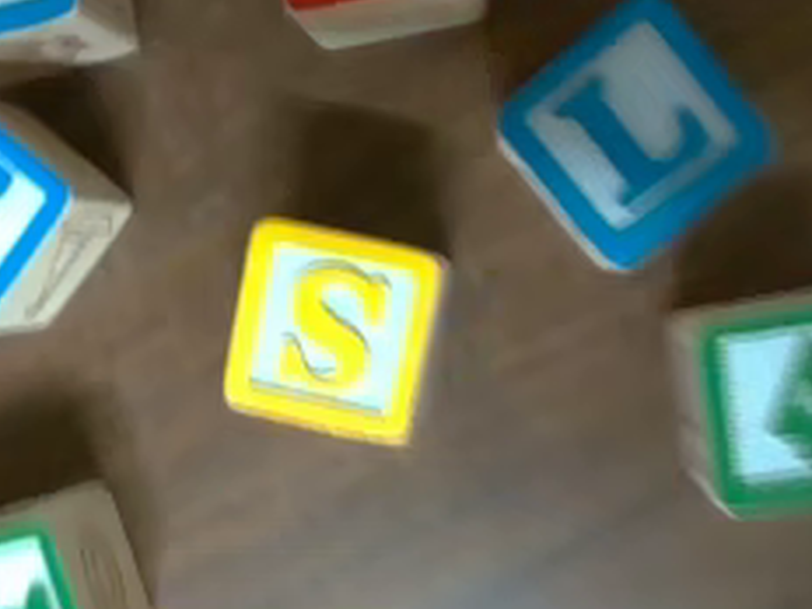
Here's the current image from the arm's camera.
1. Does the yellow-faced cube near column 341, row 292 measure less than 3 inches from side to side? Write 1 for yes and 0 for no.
1
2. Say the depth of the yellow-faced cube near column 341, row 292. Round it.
About 7 inches
